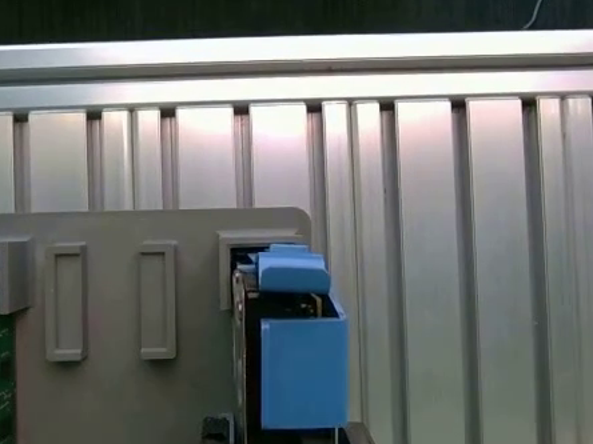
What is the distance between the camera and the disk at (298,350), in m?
0.126

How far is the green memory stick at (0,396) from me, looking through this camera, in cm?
24.5

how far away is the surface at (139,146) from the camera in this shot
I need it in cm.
27.7

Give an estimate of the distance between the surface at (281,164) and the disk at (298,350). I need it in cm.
17.2

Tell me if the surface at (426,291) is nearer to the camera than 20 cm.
No.

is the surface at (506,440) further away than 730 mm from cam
No.

